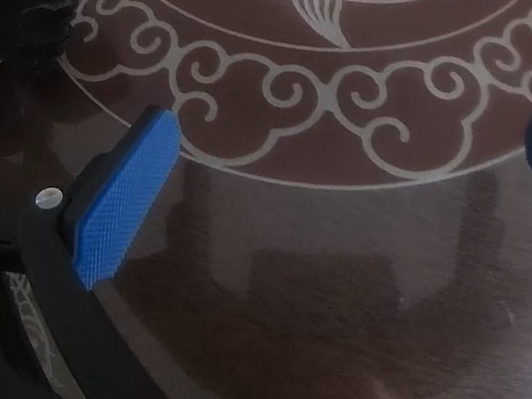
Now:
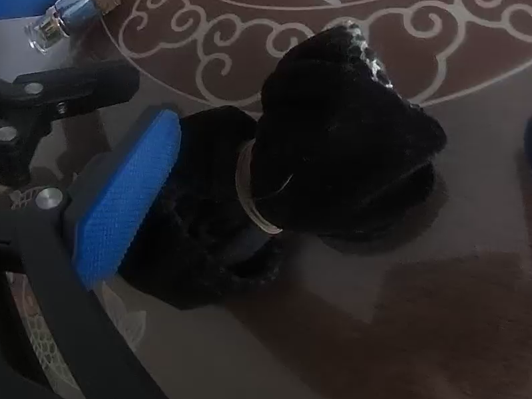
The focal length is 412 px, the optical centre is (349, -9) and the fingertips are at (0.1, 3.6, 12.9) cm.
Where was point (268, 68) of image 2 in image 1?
[266, 121]
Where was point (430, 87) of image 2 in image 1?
[457, 156]
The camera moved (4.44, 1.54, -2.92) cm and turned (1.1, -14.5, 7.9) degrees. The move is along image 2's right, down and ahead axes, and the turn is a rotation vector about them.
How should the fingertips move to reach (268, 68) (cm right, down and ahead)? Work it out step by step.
Match in image 1: (266, 121)
Lens distortion: small
Corrected for the turn = (266, 121) rotated by (-1.1, 14.5, -7.9) degrees = (390, 131)
Shift in x = 390 - 268 = 122 px
Pixels from centre = 390 - 349 = 41 px
Depth = (focal length * move right - pixels from centre * move ahead) / shift = (412 * 4.44 - 41 * (-2.92)) / 122 = (1829.28 - (-119.72)) / 122 = 1949 / 122 = 16.0 cm
Right of the camera ~ -3.3 cm
Down from the camera ~ 3.1 cm
From the fingertips = (right, down, depth) - fingertips = (-3.3, 3.1, 16.0) - (0.1, 3.6, 12.9) = (-3.4, -0.5, 3.1) cm
Between the fingers? no
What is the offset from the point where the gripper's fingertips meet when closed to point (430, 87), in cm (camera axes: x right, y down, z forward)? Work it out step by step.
Match in image 1: (457, 156)
Lens distortion: significant, but it mostly cancels in the depth
Corrected for the turn = (457, 156) rotated by (-1.1, 14.5, -7.9) degrees = (607, 159)
Shift in x = 607 - 430 = 177 px
Pixels from centre = 607 - 349 = 258 px
Depth = (focal length * move right - pixels from centre * move ahead) / shift = (412 * 4.44 - 258 * (-2.92)) / 177 = (1829.28 - (-753.36)) / 177 = 2582.64 / 177 = 14.6 cm
Right of the camera ~ 3.0 cm
Down from the camera ~ 3.5 cm
From the fingertips = (right, down, depth) - fingertips = (3.0, 3.5, 14.6) - (0.1, 3.6, 12.9) = (2.9, -0.1, 1.7) cm
Between the fingers? no
